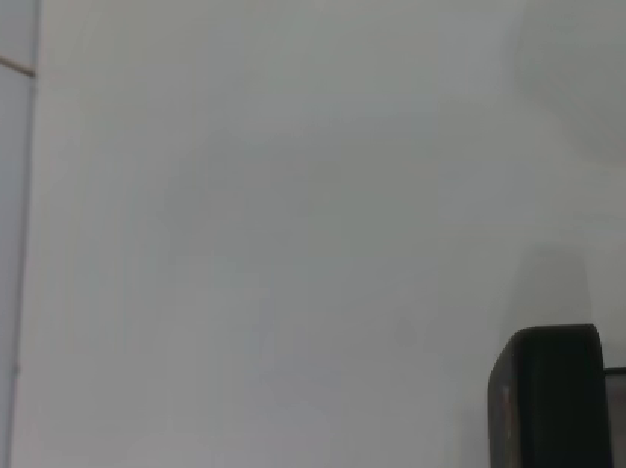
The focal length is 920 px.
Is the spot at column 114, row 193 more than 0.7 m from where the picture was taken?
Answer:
no
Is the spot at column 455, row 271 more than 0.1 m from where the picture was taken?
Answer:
yes
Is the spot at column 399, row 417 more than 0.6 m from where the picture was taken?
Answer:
no
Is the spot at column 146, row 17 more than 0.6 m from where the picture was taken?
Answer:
no
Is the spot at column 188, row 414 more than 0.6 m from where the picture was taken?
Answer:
no
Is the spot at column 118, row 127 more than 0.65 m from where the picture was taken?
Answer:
no
